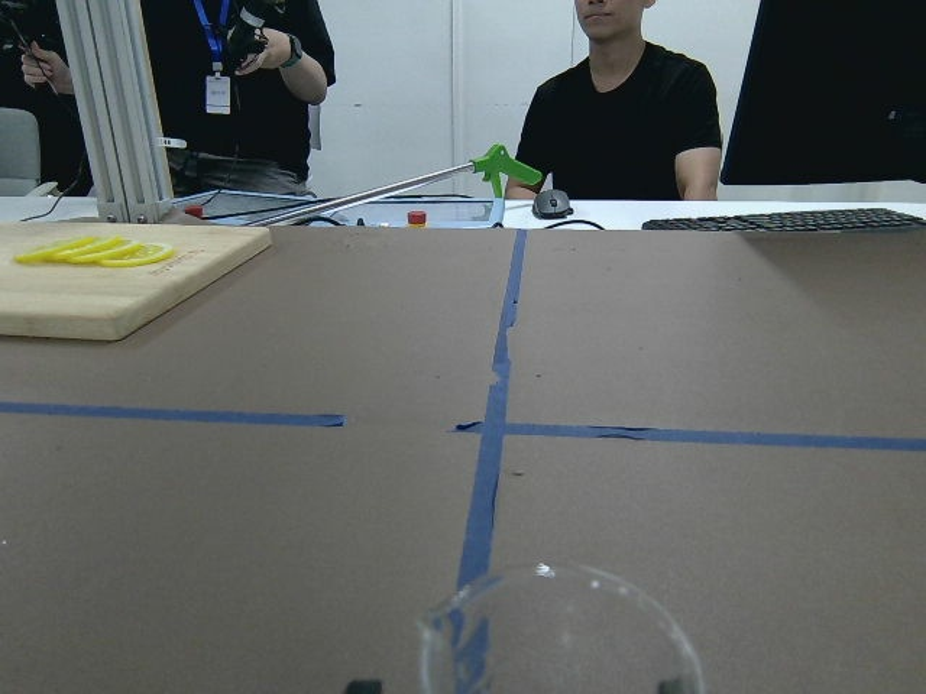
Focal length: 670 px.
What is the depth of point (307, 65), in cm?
160.3
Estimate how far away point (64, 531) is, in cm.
24.9
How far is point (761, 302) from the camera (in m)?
0.47
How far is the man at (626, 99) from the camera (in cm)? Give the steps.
Physical span ≈ 44.0 cm
Edges: (533, 99), (715, 99)
Span in pixels = 715 − 533 = 182 px
Distance from the camera = focal length × physical span / span in pixels = 670 × 44.0 / 182 = 162.0 cm
